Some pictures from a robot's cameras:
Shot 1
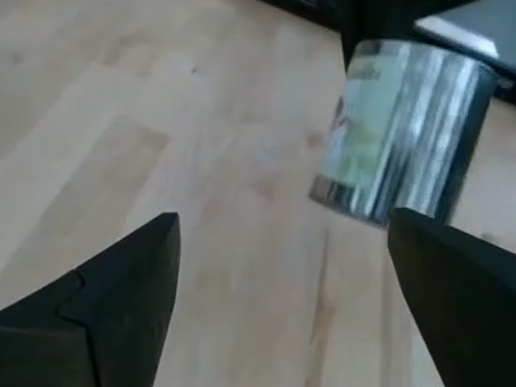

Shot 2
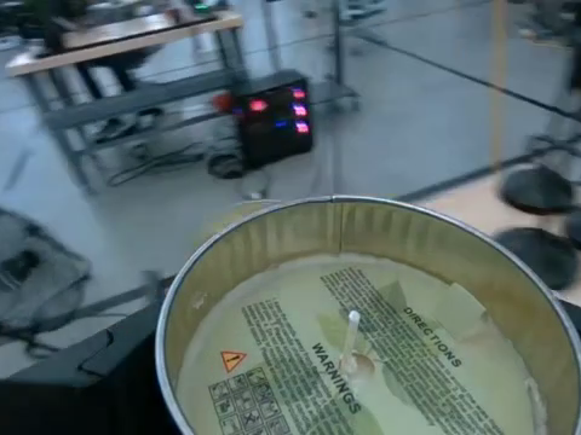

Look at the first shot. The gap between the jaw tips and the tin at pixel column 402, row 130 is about 0.125 m.
